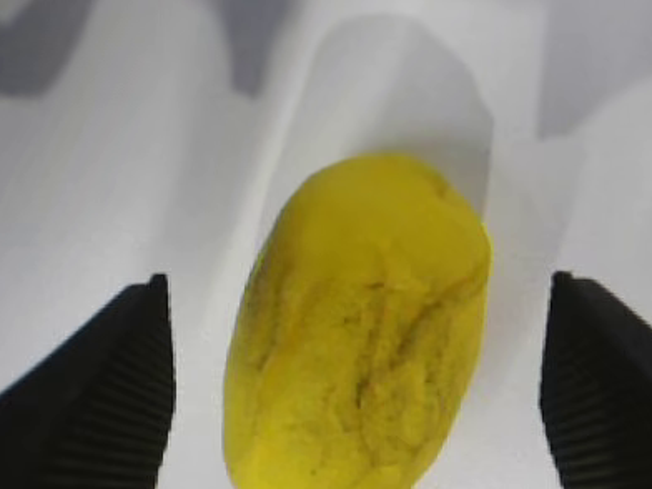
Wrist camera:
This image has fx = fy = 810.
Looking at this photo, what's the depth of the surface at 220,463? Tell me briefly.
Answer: The range from the camera to the surface at 220,463 is 19.9 cm.
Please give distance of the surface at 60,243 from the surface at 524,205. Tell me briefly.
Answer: From the surface at 60,243 to the surface at 524,205 it is 10.5 cm.
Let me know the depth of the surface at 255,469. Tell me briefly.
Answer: Relative to the camera, the surface at 255,469 sits at a depth of 15.5 cm.
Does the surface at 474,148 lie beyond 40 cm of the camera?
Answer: nope
